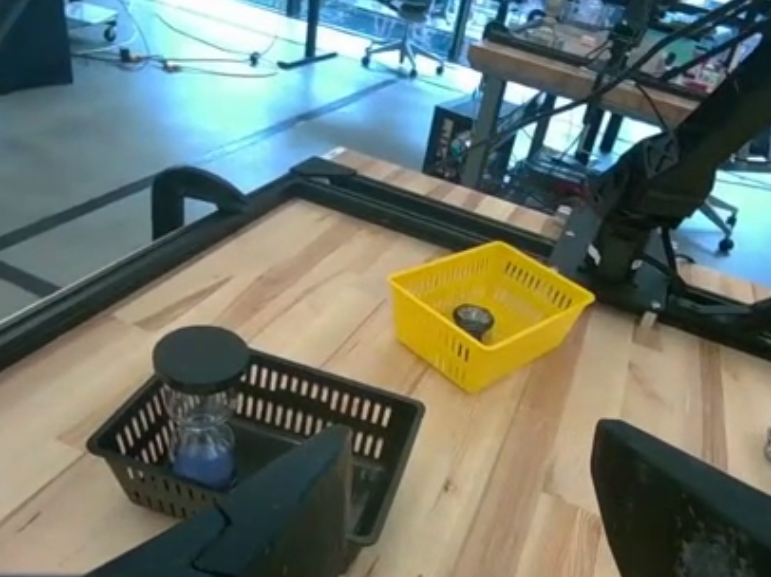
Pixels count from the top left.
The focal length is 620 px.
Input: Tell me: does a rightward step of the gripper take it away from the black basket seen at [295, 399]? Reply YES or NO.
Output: YES.
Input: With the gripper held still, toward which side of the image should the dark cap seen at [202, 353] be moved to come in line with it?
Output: right
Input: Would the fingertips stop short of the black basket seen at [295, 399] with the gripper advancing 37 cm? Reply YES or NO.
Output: NO.
